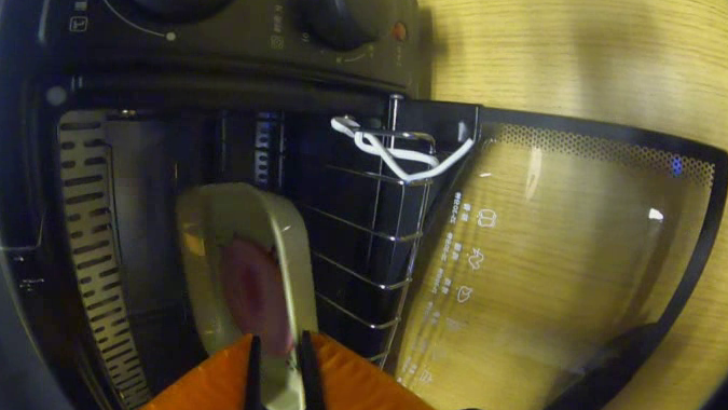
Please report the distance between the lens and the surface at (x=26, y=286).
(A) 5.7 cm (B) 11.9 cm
(A)
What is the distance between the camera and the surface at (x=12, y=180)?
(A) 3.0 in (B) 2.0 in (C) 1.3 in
(B)
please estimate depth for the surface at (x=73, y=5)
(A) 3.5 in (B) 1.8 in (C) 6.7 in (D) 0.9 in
(B)
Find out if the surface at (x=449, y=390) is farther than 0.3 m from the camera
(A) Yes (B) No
(B)
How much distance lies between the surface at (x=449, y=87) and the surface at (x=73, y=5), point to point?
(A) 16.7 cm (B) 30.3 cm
(A)
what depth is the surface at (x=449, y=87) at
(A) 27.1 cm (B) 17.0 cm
(B)
